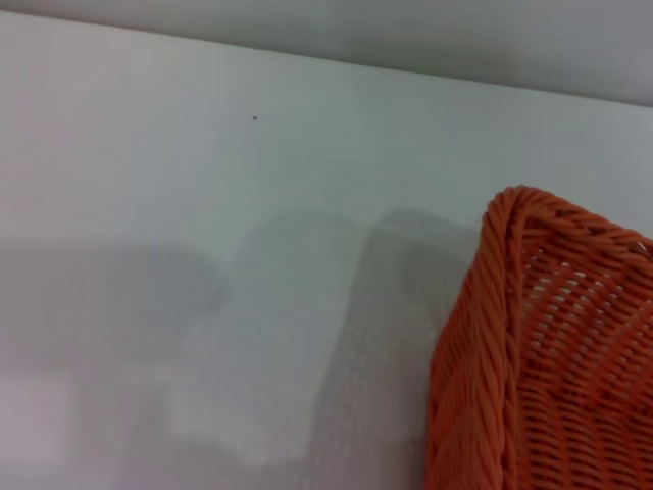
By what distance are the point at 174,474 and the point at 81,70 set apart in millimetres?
218

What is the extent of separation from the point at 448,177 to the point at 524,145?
0.237 ft

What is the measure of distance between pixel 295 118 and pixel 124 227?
0.122m

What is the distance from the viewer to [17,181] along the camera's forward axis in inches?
11.89

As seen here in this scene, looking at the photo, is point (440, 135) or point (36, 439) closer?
point (36, 439)

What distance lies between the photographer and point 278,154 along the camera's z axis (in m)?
0.354

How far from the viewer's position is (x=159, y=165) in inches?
12.91

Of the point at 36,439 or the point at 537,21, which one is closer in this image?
the point at 36,439

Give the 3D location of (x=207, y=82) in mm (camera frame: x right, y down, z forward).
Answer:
(-65, -97, 363)

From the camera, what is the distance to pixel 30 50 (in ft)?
1.106

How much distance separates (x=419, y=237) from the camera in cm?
35.7

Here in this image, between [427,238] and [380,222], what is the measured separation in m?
0.029

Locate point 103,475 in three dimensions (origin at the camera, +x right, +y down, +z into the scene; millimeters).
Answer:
(-86, 91, 251)

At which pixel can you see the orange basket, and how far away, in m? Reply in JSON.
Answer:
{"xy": [551, 348], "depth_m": 0.311}

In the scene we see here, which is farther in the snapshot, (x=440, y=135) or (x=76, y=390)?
(x=440, y=135)

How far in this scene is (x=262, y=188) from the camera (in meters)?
0.340

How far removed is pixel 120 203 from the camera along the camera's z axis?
31.2 cm

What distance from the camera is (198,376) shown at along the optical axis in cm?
28.1
